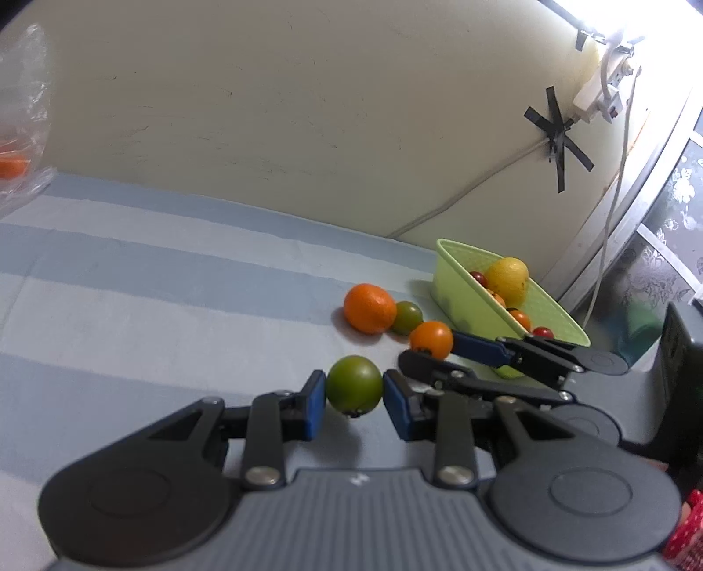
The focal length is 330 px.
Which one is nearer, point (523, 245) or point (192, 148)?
point (192, 148)

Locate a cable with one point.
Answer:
[456,199]

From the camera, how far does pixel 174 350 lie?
0.503 feet

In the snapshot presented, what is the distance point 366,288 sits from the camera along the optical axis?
23.1 cm

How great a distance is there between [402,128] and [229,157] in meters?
0.193

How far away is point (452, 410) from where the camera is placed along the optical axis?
91 millimetres

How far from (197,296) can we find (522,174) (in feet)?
1.537

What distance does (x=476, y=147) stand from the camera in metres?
0.377

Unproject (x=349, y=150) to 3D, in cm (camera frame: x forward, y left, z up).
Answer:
(33.6, 1.0, 16.7)

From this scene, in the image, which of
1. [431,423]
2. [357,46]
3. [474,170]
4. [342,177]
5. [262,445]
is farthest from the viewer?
[474,170]

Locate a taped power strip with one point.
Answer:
(602, 89)

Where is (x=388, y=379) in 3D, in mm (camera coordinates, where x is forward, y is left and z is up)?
(137, -13, -33)

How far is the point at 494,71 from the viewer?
0.988 ft

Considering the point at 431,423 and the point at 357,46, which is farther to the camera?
the point at 357,46

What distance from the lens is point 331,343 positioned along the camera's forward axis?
215mm

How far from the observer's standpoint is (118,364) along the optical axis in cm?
12.9

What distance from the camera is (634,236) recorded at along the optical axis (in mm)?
503

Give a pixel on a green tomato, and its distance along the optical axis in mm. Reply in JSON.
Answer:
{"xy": [353, 389], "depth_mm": 138}

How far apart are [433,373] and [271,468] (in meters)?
0.141

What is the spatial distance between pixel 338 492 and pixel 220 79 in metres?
0.329
